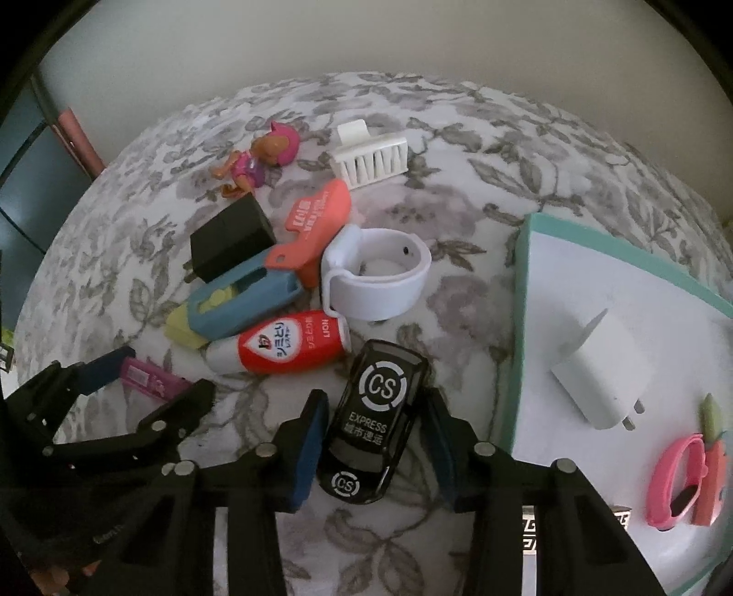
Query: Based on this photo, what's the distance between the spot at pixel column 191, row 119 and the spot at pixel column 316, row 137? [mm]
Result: 365 mm
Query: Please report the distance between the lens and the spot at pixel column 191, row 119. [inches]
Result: 13.3 in
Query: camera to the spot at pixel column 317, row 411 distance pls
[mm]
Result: 103 mm
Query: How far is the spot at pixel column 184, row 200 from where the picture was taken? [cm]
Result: 21.1 cm
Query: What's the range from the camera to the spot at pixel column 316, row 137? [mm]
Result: 218 mm
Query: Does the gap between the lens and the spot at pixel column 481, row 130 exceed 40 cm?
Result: no
